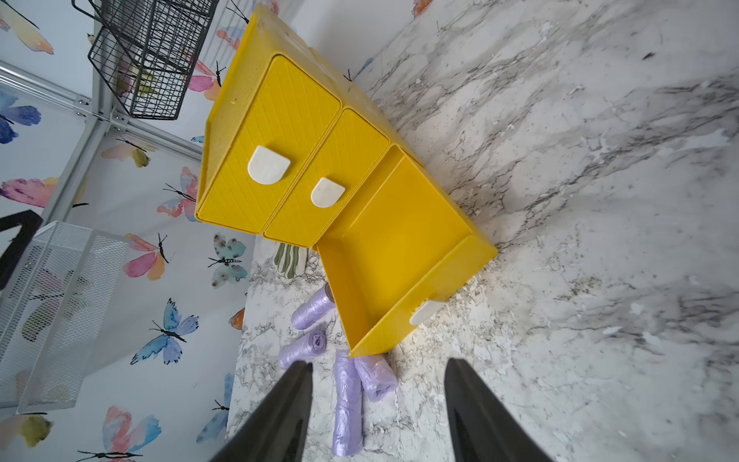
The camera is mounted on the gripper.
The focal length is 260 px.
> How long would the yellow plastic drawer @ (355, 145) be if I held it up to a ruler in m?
0.178 metres
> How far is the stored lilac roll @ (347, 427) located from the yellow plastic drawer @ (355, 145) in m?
0.311 metres
